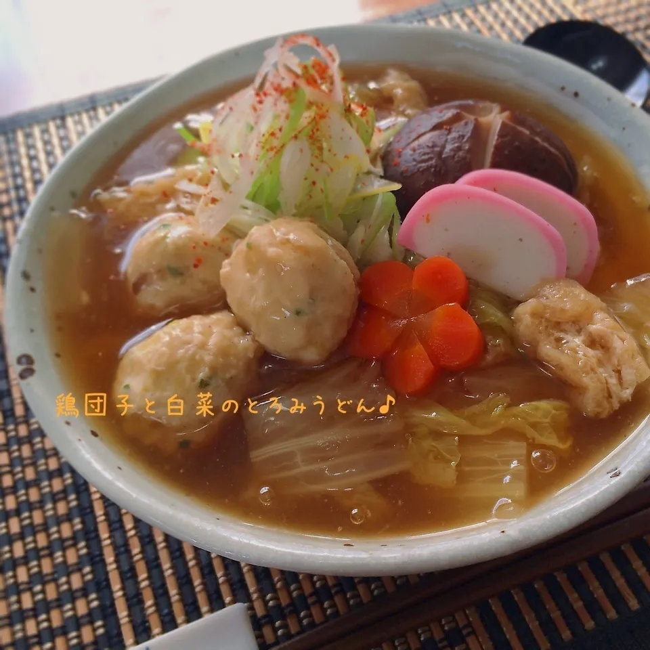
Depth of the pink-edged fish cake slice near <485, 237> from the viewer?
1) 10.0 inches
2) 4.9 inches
1
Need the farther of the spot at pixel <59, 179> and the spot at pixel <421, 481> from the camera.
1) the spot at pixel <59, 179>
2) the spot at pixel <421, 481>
1
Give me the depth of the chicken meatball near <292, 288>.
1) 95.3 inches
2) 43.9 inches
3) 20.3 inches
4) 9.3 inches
4
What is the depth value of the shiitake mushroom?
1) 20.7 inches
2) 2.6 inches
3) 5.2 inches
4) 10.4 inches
4
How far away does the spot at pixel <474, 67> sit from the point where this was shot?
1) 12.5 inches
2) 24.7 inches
1
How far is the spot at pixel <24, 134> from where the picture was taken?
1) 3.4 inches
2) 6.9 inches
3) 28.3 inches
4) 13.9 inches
4
